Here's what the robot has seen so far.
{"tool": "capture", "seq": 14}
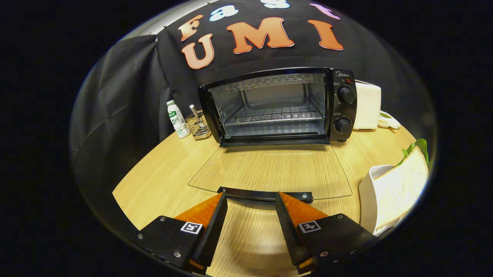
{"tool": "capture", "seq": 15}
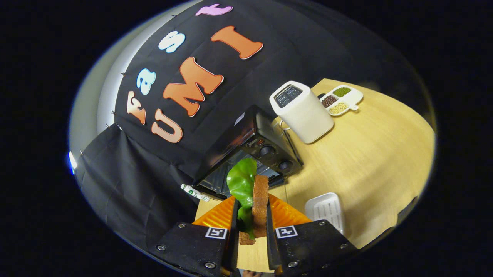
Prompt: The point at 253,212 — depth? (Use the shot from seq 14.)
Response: approximately 16.3 centimetres

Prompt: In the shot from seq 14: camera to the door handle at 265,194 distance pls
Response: approximately 15.4 centimetres

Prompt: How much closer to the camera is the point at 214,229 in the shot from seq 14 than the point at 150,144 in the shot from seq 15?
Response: 77.5 centimetres

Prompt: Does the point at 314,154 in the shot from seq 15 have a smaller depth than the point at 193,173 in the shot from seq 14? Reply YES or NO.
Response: NO

